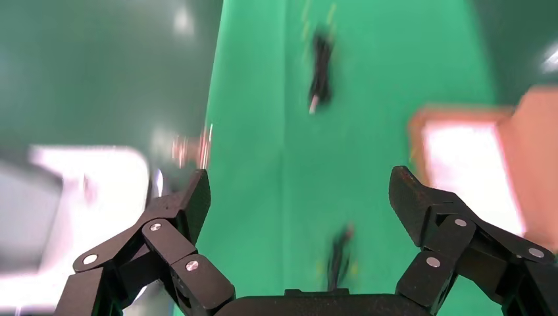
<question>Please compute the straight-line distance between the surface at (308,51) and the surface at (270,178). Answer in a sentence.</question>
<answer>My estimate is 26.5 centimeters.</answer>
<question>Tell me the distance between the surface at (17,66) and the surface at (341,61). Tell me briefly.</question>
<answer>Close to 58.7 centimeters.</answer>
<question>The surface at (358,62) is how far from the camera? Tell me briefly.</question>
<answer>Close to 55.5 centimeters.</answer>
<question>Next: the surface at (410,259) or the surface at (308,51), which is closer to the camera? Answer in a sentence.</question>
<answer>The nearer one is the surface at (410,259).</answer>
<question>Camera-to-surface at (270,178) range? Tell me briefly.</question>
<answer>Approximately 47.4 centimeters.</answer>
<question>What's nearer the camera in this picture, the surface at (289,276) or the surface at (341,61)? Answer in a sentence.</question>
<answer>The surface at (289,276) is closer to the camera.</answer>
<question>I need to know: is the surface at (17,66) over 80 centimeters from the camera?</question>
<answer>No.</answer>
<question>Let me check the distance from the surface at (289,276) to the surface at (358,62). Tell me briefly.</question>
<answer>About 41.0 centimeters.</answer>
